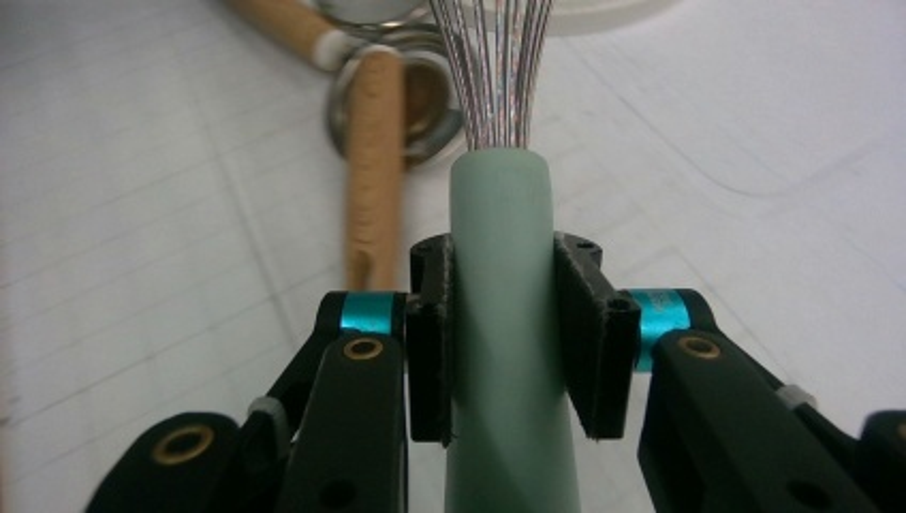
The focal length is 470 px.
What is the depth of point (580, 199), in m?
0.187
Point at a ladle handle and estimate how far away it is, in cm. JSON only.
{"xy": [375, 142], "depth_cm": 17.6}
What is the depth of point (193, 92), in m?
0.228
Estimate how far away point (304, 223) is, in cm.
18.9
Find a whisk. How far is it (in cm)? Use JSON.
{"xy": [511, 462], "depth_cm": 7.4}
